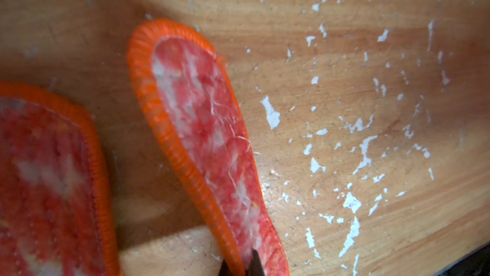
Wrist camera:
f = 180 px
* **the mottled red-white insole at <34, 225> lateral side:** left
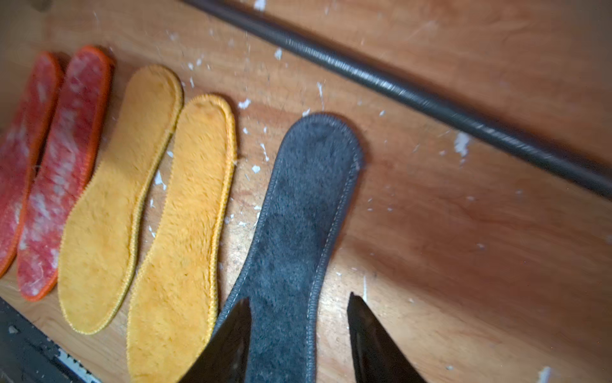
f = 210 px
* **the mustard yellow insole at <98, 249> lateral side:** left
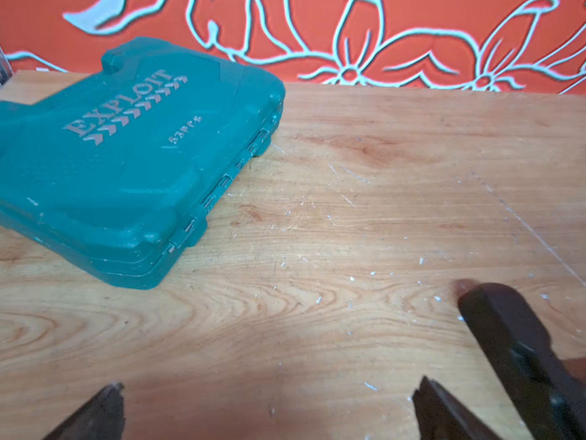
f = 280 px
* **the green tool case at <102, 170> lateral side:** left
